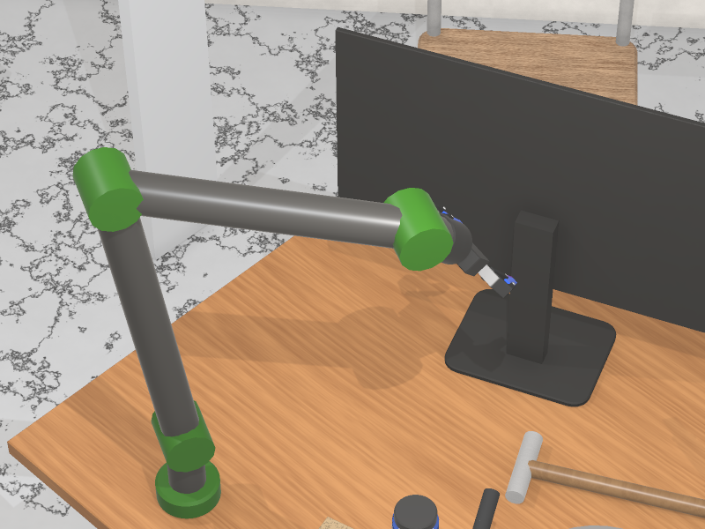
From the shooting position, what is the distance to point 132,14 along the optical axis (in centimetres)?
415.1

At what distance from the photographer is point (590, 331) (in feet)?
10.538

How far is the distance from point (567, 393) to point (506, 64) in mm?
1363

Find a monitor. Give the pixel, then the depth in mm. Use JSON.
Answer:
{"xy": [531, 202], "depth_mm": 2988}

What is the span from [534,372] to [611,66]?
1.342 m

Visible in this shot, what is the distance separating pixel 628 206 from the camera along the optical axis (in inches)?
115.06

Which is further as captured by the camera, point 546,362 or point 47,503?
point 47,503

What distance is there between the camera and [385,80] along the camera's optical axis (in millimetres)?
2938

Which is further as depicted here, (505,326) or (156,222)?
(156,222)

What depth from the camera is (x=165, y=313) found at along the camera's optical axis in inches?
107.51

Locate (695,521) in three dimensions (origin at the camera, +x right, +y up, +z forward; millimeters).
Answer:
(467, -349, 2984)

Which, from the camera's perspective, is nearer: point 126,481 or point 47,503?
point 126,481

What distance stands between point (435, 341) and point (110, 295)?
149.0 cm

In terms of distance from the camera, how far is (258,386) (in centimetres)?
315.7

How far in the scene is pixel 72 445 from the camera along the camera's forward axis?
3083 millimetres

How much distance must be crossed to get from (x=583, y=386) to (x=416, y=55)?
572mm

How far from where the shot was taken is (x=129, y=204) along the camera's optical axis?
254.8cm

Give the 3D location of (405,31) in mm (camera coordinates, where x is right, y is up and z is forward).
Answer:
(125, 547, 5146)
